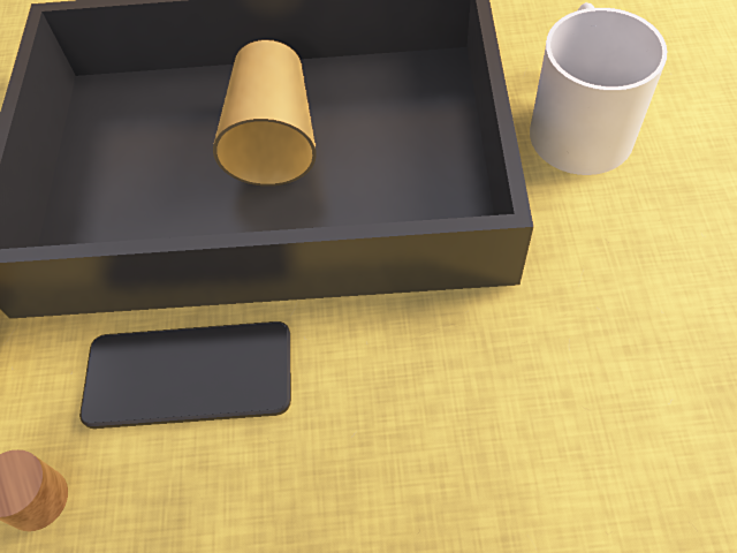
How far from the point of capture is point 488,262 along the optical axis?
1.689 ft

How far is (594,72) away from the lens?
0.606 meters

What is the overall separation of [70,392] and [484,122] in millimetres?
372

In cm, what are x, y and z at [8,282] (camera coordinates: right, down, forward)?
(-24.8, 0.4, 51.0)

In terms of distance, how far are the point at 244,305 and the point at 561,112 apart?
27.5cm

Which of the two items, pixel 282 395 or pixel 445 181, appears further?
pixel 445 181

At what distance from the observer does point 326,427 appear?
49.6 cm

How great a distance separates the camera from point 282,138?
0.614 m

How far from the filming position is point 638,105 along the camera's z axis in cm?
53.5

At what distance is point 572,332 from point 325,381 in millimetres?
177

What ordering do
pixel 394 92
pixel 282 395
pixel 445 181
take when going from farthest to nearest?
pixel 394 92 → pixel 445 181 → pixel 282 395

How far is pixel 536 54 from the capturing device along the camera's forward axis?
66.5 centimetres

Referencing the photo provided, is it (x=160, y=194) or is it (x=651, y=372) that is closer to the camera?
(x=651, y=372)

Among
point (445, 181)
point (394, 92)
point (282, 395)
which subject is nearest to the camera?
point (282, 395)

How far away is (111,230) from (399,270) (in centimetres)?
23.7

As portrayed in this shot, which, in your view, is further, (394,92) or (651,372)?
(394,92)

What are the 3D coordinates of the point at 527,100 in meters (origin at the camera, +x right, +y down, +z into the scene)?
(0.137, -0.151, 0.637)

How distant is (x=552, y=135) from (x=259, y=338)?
0.892 feet

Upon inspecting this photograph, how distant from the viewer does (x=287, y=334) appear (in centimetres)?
52.5

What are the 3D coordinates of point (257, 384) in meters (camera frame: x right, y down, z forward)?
(-0.076, 0.073, 0.506)

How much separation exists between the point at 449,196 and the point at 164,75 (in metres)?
0.290

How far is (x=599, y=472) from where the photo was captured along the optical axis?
1.545 ft

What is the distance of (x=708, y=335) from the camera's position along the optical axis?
51.5 centimetres
